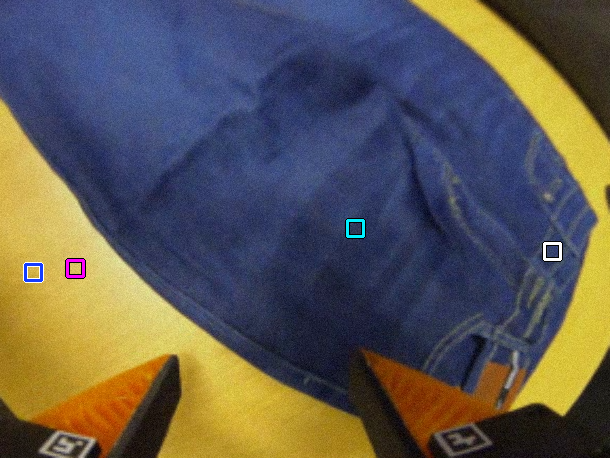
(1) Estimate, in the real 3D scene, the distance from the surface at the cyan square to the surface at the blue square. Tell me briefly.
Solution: They're about 207 mm apart.
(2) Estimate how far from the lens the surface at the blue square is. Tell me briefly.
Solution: Roughly 157 mm.
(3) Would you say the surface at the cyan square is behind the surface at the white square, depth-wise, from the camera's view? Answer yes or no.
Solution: no
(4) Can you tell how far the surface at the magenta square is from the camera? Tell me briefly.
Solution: 165 mm or so.
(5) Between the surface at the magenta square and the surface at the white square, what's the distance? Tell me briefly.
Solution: Roughly 375 mm in a straight line.
